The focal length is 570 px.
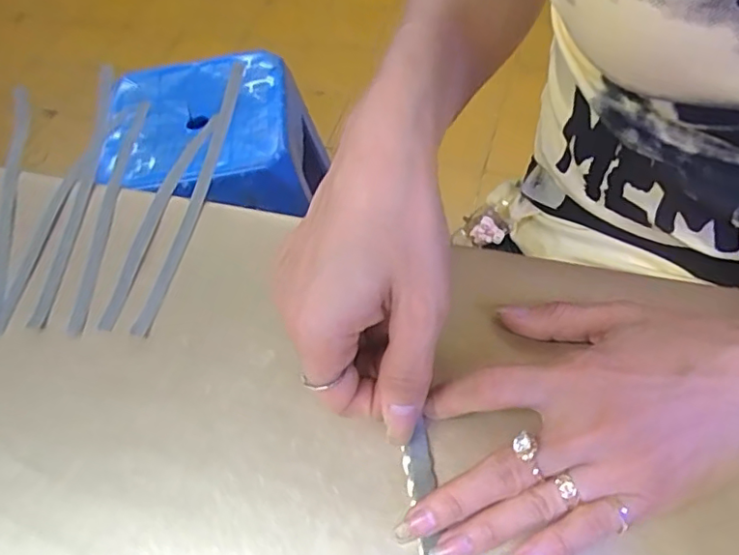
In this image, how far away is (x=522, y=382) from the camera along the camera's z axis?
0.21 metres

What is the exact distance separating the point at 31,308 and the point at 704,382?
326mm

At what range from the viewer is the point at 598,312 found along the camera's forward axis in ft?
0.81

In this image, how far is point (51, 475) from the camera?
269 mm

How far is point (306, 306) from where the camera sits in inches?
8.53

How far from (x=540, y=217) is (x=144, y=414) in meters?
0.25

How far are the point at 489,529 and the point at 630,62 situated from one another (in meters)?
0.18

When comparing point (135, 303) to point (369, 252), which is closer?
point (369, 252)

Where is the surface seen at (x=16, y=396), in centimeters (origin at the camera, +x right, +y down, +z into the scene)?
(-17.1, 6.0, 29.6)

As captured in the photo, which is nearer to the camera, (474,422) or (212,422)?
(474,422)

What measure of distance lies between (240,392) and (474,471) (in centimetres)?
12.2

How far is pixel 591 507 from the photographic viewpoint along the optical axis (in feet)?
0.66

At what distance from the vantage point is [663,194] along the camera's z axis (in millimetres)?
271

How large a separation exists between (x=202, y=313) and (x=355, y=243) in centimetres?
13.1

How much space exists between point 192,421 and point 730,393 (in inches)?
9.12

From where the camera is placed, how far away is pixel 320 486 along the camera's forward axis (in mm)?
244

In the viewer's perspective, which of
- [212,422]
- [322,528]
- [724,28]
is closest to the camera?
[724,28]

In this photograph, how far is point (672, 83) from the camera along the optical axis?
0.623 ft

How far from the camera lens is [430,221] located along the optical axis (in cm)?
21.4

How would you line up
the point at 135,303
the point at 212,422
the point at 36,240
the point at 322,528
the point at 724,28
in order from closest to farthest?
the point at 724,28 < the point at 322,528 < the point at 212,422 < the point at 135,303 < the point at 36,240

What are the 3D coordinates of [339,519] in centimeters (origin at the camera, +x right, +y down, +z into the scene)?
(-1.2, 10.3, 23.5)

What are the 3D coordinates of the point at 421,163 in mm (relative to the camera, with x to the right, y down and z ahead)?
(21, -42, 218)
